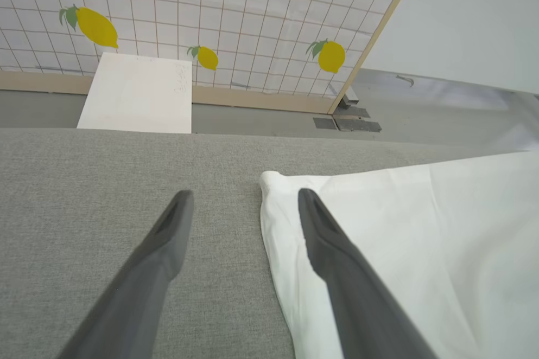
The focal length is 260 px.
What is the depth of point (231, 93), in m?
0.79
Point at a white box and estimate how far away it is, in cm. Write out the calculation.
Location: (137, 93)
Edges: (89, 89), (192, 95)
Span in pixels = √((192 − 89)² + (95 − 89)²) = 103 px
Actual span ≈ 22.4 cm
Distance = focal length × actual span ÷ span in pixels = 260 × 22.4 ÷ 103 = 56.5 cm
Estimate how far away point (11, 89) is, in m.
0.70
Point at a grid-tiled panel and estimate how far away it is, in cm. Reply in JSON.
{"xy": [241, 25], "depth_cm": 62.7}
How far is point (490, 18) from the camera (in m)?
0.85
